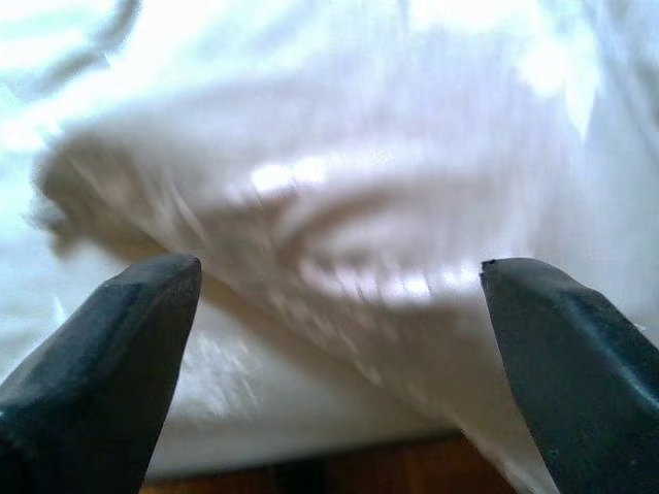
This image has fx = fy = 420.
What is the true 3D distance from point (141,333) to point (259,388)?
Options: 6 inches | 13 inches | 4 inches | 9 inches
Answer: 9 inches
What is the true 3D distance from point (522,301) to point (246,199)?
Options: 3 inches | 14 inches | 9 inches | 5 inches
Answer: 5 inches
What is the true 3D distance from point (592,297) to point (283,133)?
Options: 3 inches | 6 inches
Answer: 6 inches
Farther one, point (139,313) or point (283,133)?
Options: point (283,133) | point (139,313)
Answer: point (283,133)
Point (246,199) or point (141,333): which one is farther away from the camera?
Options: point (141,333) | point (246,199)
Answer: point (246,199)
